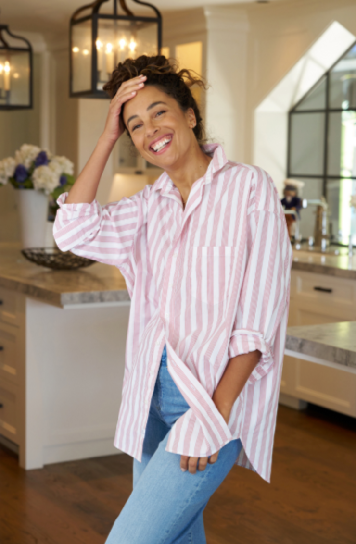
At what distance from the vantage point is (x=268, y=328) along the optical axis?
1.31m

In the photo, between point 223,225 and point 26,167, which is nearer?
point 223,225

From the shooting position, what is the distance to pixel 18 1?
4.99 m

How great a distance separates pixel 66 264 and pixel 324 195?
93.5 inches

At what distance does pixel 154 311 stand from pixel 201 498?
41 cm

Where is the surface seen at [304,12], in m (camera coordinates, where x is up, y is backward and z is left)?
(1.78, -4.81, -0.87)

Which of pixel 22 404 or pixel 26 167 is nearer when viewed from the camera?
pixel 22 404

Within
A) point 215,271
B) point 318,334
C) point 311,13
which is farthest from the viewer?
point 311,13

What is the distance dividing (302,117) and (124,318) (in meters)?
2.62

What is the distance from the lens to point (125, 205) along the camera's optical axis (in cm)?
153

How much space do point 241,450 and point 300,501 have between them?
1.59 m

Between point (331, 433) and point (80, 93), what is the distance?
2.19 metres

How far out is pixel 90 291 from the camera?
9.62 ft

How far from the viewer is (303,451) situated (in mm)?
3475

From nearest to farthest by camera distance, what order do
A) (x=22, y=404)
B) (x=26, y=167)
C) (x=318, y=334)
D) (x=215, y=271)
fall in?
(x=215, y=271) < (x=318, y=334) < (x=22, y=404) < (x=26, y=167)

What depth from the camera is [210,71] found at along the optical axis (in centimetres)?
518

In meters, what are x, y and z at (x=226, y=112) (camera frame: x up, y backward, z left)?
(1.21, -5.32, -0.37)

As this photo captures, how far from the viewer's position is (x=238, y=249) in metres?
1.31

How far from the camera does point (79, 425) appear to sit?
3.28m

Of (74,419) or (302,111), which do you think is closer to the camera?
(74,419)

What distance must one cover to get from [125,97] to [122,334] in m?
2.07

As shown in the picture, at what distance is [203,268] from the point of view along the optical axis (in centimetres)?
133

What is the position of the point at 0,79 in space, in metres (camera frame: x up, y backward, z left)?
(1.00, -3.63, 0.92)
